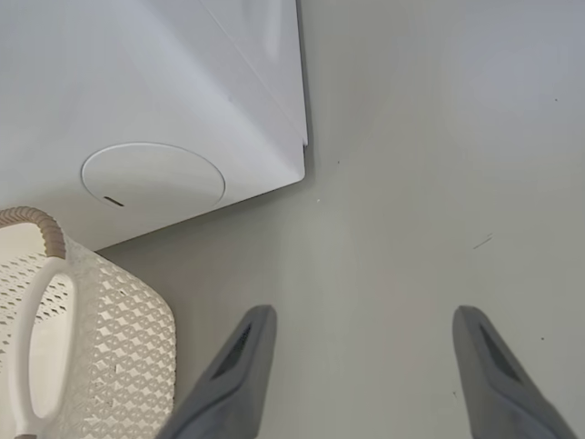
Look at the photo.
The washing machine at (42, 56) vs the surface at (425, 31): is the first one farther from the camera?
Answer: No.
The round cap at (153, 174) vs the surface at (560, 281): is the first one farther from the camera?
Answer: Yes.
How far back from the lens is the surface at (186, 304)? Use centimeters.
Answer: 40.4 cm or so.
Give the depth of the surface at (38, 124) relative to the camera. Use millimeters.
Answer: Maybe 301 mm.
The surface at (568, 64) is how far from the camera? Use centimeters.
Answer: 32.2 cm or so.
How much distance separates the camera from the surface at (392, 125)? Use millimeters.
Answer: Roughly 378 mm from the viewpoint.
